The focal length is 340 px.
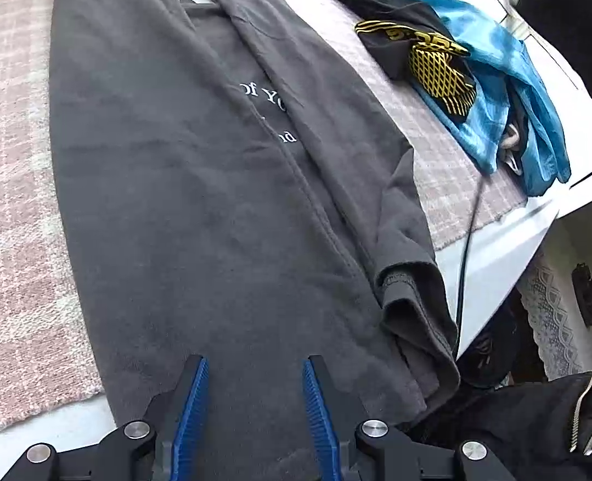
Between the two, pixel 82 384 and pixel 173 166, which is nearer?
pixel 82 384

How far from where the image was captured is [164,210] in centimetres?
13.5

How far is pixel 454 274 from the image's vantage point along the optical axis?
24.4 centimetres

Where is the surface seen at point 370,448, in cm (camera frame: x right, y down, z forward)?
(1.9, 4.8, 6.7)

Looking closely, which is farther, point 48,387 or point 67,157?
point 67,157

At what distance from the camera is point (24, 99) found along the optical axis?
0.128m

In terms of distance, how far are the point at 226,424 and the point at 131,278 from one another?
0.066 m

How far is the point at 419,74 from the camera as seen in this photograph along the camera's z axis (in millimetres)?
381

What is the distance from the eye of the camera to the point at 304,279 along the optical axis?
15.2cm

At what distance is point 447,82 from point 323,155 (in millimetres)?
286

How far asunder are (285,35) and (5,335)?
0.956 ft

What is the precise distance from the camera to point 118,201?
4.96 inches

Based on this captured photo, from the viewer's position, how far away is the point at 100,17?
0.559 ft

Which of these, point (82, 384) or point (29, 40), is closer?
point (82, 384)

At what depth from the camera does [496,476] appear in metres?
0.053

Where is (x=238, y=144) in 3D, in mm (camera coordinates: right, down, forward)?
(-29, -51, 172)

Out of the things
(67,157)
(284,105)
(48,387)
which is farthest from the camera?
(284,105)

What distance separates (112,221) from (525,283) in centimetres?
120.5

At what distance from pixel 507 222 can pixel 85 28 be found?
0.469m

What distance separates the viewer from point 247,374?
120 mm

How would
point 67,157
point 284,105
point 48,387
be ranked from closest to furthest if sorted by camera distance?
point 48,387
point 67,157
point 284,105

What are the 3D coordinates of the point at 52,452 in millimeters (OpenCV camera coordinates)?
(-56, 49, 52)

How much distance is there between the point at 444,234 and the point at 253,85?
18.5cm
